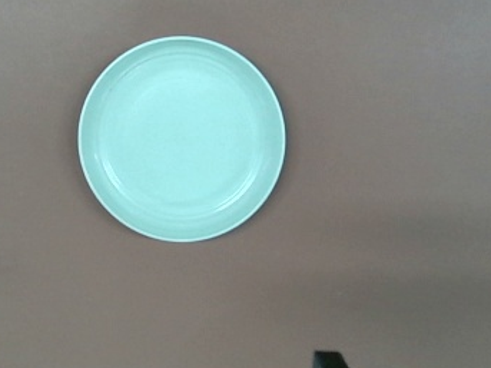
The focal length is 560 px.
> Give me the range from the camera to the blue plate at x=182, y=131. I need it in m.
0.552
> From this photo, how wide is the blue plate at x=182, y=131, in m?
0.196
